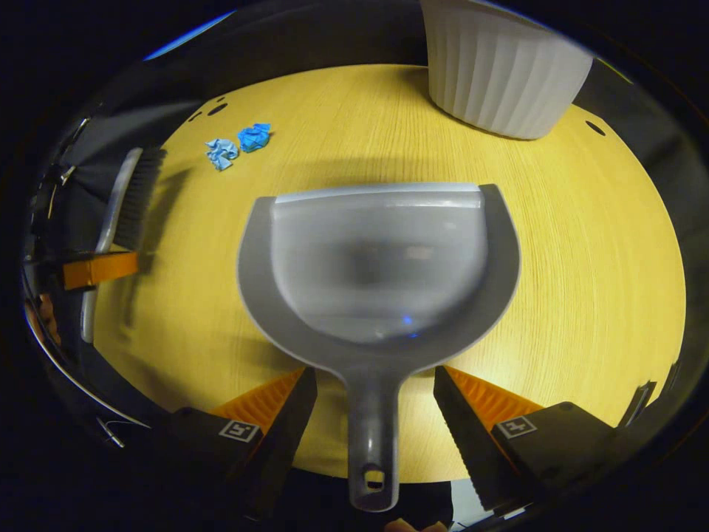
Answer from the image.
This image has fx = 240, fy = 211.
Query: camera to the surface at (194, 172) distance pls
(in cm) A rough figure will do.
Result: approximately 25 centimetres
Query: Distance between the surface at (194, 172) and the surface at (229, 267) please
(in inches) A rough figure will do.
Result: approximately 8 inches
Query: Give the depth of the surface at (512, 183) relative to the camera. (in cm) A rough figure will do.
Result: approximately 18 centimetres
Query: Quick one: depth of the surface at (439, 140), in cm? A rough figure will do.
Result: approximately 21 centimetres
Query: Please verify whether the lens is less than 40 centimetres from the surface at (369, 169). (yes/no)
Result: yes
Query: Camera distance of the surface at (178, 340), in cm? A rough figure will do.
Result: approximately 17 centimetres
